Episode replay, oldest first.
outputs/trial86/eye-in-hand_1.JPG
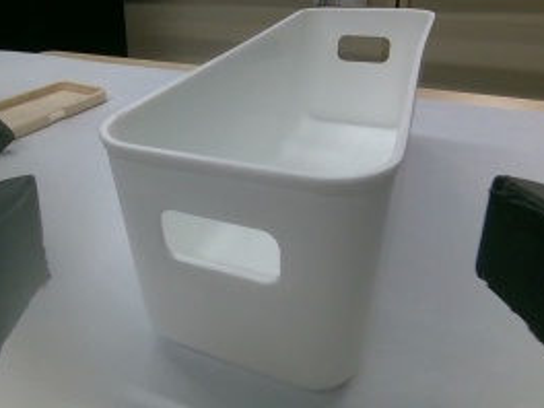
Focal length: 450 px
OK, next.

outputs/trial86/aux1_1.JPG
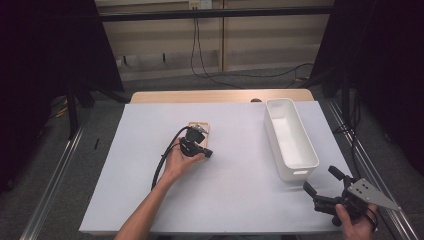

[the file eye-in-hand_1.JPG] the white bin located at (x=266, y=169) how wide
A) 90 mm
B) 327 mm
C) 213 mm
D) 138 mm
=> A
